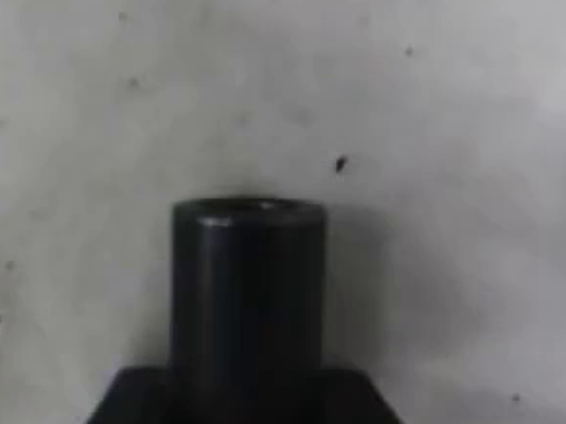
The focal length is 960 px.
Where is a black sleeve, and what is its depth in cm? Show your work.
Location: (249, 335)
Endpoints: (169, 351), (321, 354)
Apparent span = sqrt((321 - 169)^2 + (354 - 351)^2) = 152 px
True span ≈ 1.7 cm
Depth = focal length * true span / apparent span = 960 * 1.7 / 152 = 10.7 cm
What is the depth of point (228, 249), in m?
0.10
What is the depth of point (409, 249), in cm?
11.9
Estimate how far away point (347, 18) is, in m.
0.12
